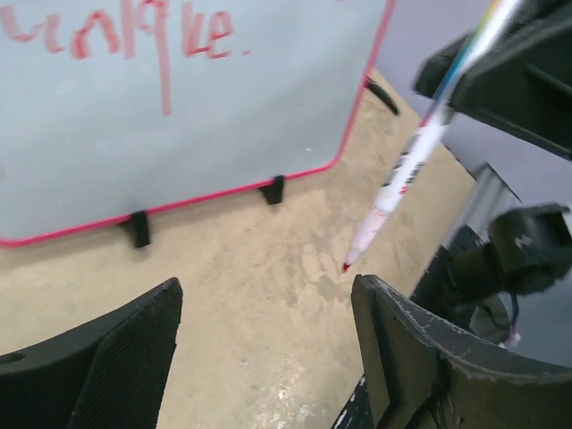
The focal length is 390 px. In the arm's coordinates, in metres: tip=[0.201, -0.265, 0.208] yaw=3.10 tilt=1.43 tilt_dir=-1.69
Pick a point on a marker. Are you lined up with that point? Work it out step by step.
Marker: pixel (406, 169)
Where the gripper would land if lowered straight down: (164, 370)
Error right in the picture ≈ 0.037 m
Error up in the picture ≈ 0.039 m
Picture right, in the arm's axes = (cos(yaw), sin(yaw)) = (cos(3.10), sin(3.10)) = (-0.999, 0.042)
Picture up, in the arm's axes = (-sin(yaw), cos(yaw)) = (-0.042, -0.999)
Move = error right × picture right + error up × picture up = 0.037 × (-0.999, 0.042) + 0.039 × (-0.042, -0.999) = (-0.039, -0.037) m
New position = tip + move = (0.201, -0.265) + (-0.039, -0.037) = (0.162, -0.302) m
Distance to move = √((-0.039)² + (-0.037)²) = 0.054 m
Lined up (within 0.02 m)? 0.054 ≥ 0.02, so no
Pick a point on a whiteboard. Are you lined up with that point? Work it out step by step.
Whiteboard: pixel (116, 107)
Where the gripper would land if lowered straight down: (164, 370)
Error right in the picture ≈ -0.080 m
Error up in the picture ≈ 0.142 m
Picture right, in the arm's axes = (cos(yaw), sin(yaw)) = (cos(3.10), sin(3.10)) = (-0.999, 0.042)
Picture up, in the arm's axes = (-sin(yaw), cos(yaw)) = (-0.042, -0.999)
Move = error right × picture right + error up × picture up = -0.080 × (-0.999, 0.042) + 0.142 × (-0.042, -0.999) = (0.074, -0.145) m
New position = tip + move = (0.201, -0.265) + (0.074, -0.145) = (0.275, -0.410) m
Distance to move = √(0.074² + (-0.145)²) = 0.163 m
Lined up (within 0.02 m)? 0.163 ≥ 0.02, so no
